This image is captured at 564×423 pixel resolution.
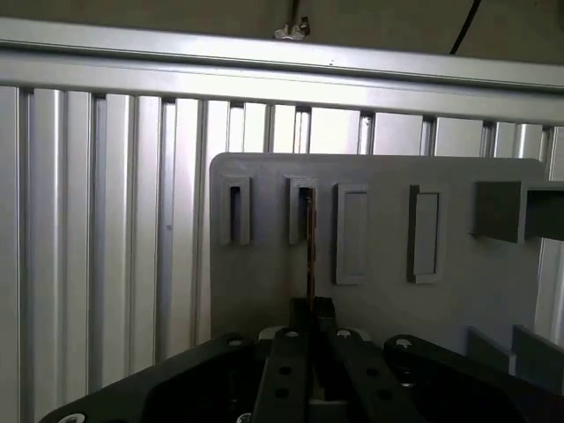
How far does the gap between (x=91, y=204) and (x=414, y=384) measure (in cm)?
19.1

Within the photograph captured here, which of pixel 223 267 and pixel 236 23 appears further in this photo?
pixel 236 23

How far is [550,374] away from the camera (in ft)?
0.633

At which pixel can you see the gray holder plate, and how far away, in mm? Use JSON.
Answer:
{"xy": [493, 292], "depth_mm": 217}

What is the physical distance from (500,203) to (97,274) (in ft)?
0.770

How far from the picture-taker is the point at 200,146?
20.5 centimetres

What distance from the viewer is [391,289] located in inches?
8.30

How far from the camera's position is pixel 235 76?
0.664ft

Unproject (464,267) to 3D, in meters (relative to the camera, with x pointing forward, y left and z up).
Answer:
(0.214, -0.112, -0.032)

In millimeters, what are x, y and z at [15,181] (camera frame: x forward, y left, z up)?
(199, 155, 20)

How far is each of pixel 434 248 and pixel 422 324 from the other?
0.049 m

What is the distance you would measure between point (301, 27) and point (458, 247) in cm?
58.3

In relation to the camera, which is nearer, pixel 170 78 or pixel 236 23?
pixel 170 78

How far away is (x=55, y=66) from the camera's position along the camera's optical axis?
0.636 feet

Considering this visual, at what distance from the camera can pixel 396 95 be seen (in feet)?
0.687

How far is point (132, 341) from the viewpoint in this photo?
213 mm

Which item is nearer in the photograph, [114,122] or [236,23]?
[114,122]

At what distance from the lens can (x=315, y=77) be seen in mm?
208
